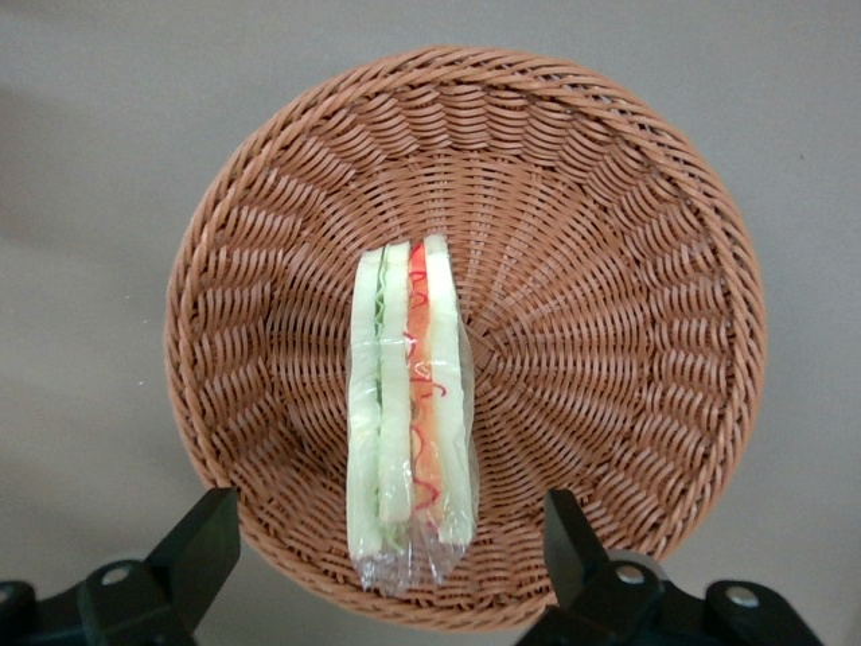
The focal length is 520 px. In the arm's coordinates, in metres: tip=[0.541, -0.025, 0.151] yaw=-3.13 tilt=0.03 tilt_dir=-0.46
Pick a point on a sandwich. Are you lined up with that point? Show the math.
Sandwich: pixel (410, 404)
Spot straight below the gripper: (405, 449)
Offset right in the image: about 0.001 m
Offset up in the image: about 0.014 m
Image right, in the arm's axes = (cos(yaw), sin(yaw)) = (cos(-3.13), sin(-3.13)) = (-1.000, -0.012)
Image up, in the arm's axes = (-sin(yaw), cos(yaw)) = (0.012, -1.000)
Move = offset right * image right + offset up * image up = 0.001 * (-1.000, -0.012) + 0.014 * (0.012, -1.000) = (-0.001, -0.014) m
Goal = tip + move = (0.541, -0.025) + (-0.001, -0.014) = (0.540, -0.039) m
Length of the move = sqrt((-0.001)^2 + (-0.014)^2) = 0.014 m
Lined up (within 0.02 m)? 0.014 < 0.02, so yes
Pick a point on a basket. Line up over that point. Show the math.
Basket: pixel (606, 269)
Spot straight below the gripper: (405, 449)
Offset right in the image: about 0.103 m
Offset up in the image: about 0.065 m
Image right, in the arm's axes = (cos(yaw), sin(yaw)) = (cos(-3.13), sin(-3.13)) = (-1.000, -0.012)
Image up, in the arm's axes = (-sin(yaw), cos(yaw)) = (0.012, -1.000)
Move = offset right * image right + offset up * image up = 0.103 * (-1.000, -0.012) + 0.065 * (0.012, -1.000) = (-0.102, -0.066) m
Goal = tip + move = (0.541, -0.025) + (-0.102, -0.066) = (0.439, -0.091) m
Length of the move = sqrt((-0.102)^2 + (-0.066)^2) = 0.121 m
Lined up before the move (within 0.02 m)? 0.121 >= 0.02, so no
